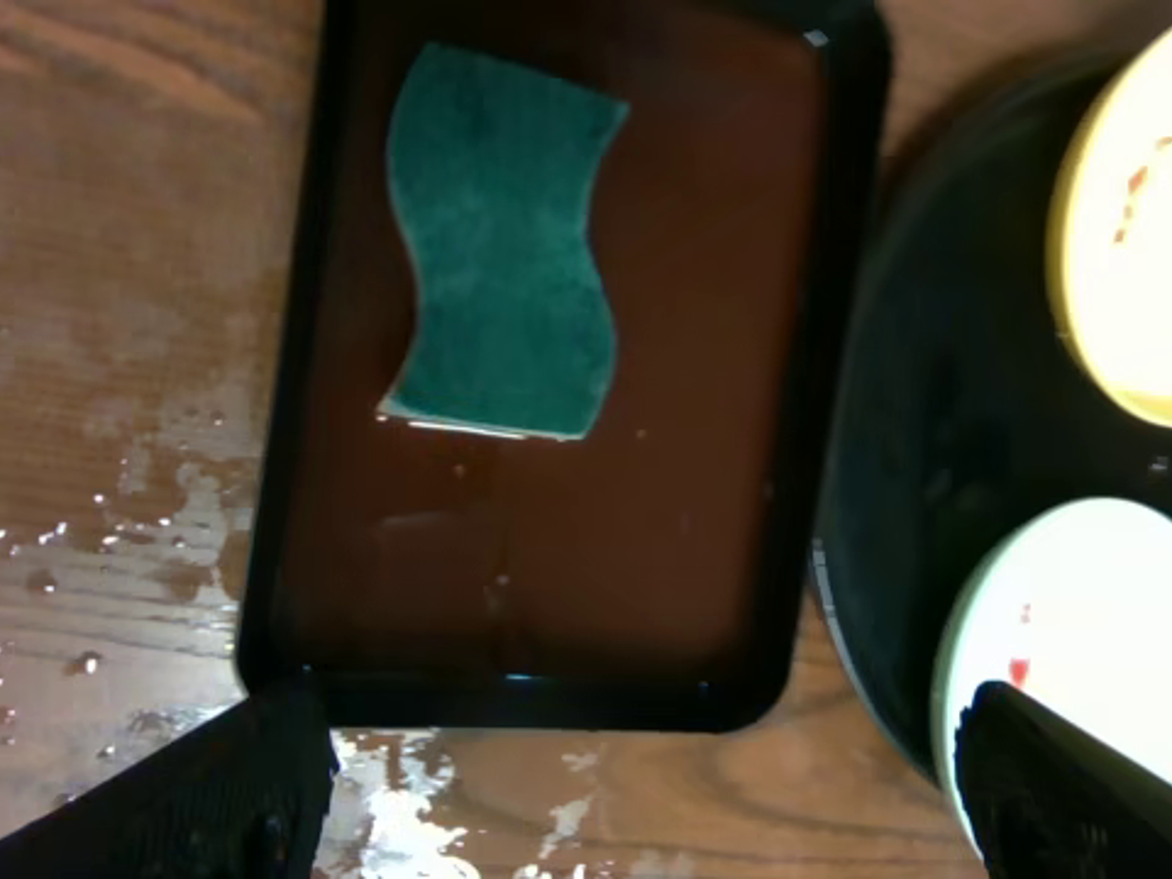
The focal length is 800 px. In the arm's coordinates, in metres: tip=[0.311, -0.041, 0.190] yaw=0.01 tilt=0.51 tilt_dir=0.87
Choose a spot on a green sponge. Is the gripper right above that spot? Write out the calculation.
Green sponge: at (501, 133)
Where the gripper would land: (453, 493)
Offset right in the picture ≈ 0.013 m
Offset up in the picture ≈ 0.117 m
Picture right, in the arm's axes = (cos(yaw), sin(yaw)) = (cos(0.01), sin(0.01)) = (1.000, 0.010)
Picture up, in the arm's axes = (-sin(yaw), cos(yaw)) = (-0.010, 1.000)
Move = offset right * picture right + offset up * picture up = 0.013 * (1.000, 0.010) + 0.117 * (-0.010, 1.000) = (0.012, 0.117) m
Goal = tip + move = (0.311, -0.041) + (0.012, 0.117) = (0.323, 0.076) m
Length of the move = sqrt(0.012^2 + 0.117^2) = 0.118 m
Lined up (within 0.02 m)? 0.118 >= 0.02, so no
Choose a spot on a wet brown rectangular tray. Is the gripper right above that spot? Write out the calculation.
Wet brown rectangular tray: at (538, 582)
Where the gripper would land: (453, 493)
Offset right in the picture ≈ 0.031 m
Offset up in the picture ≈ -0.034 m
Picture right, in the arm's axes = (cos(yaw), sin(yaw)) = (cos(0.01), sin(0.01)) = (1.000, 0.010)
Picture up, in the arm's axes = (-sin(yaw), cos(yaw)) = (-0.010, 1.000)
Move = offset right * picture right + offset up * picture up = 0.031 * (1.000, 0.010) + (-0.034) * (-0.010, 1.000) = (0.031, -0.034) m
Goal = tip + move = (0.311, -0.041) + (0.031, -0.034) = (0.342, -0.075) m
Length of the move = sqrt(0.031^2 + (-0.034)^2) = 0.046 m
Lined up (within 0.02 m)? 0.046 >= 0.02, so no
